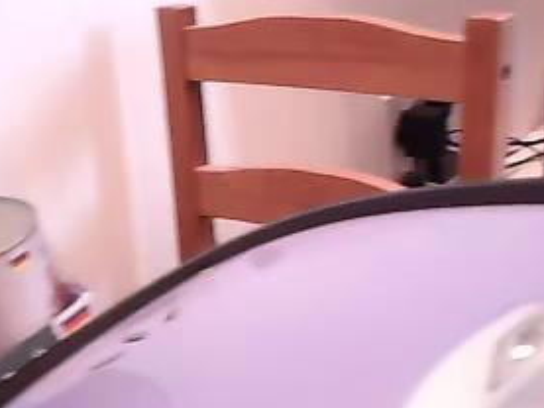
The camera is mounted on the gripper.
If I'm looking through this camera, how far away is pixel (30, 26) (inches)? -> 28.3 in.
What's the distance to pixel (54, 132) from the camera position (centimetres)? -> 75.4 cm.
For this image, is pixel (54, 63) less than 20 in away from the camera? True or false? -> False.
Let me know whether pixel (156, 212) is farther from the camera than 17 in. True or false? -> True.
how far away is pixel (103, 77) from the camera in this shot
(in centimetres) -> 78.4 cm.
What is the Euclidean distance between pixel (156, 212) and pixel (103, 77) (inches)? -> 5.6 in.
